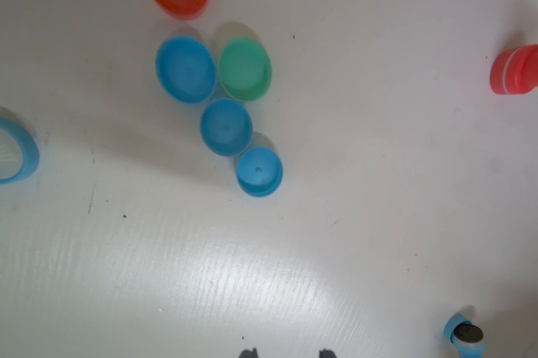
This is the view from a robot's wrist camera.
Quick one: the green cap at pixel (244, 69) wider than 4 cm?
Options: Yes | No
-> No
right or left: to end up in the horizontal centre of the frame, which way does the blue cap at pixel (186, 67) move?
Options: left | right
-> right
